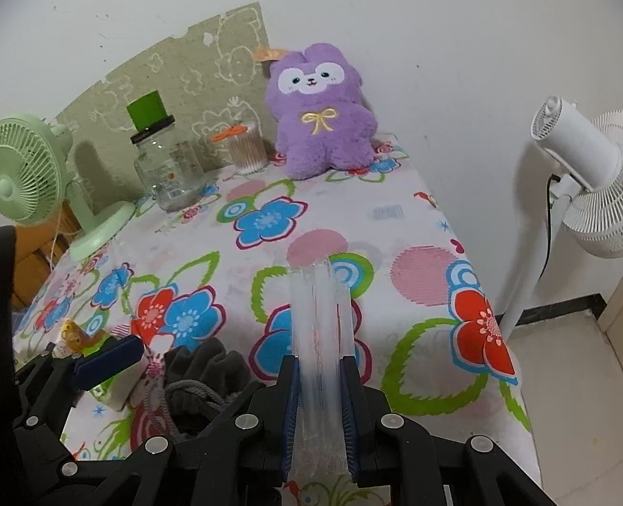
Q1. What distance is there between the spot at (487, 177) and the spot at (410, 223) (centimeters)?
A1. Around 39.4 cm.

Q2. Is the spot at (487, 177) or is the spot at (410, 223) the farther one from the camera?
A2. The spot at (487, 177).

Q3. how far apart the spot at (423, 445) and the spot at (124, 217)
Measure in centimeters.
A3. Around 57.3 cm.

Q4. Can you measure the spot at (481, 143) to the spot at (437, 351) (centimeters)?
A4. Around 48.7 cm.

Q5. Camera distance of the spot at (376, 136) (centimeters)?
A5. Around 45.4 cm.

